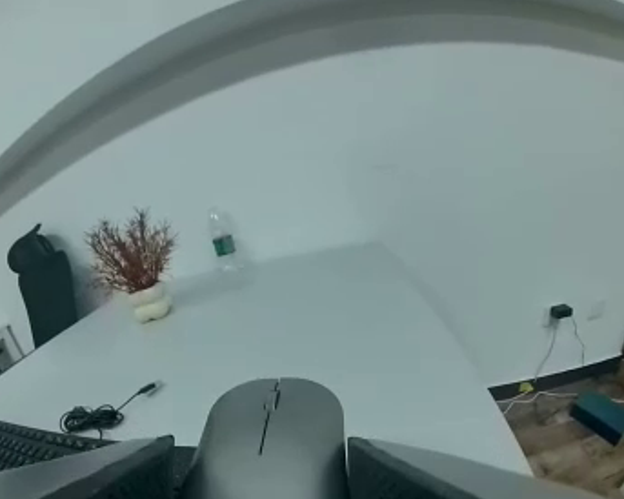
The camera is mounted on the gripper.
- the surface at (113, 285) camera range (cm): 54.8
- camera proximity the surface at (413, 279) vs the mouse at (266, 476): mouse at (266, 476)
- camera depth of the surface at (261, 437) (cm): 7.9
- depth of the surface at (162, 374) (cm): 33.2
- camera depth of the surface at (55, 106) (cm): 65.1
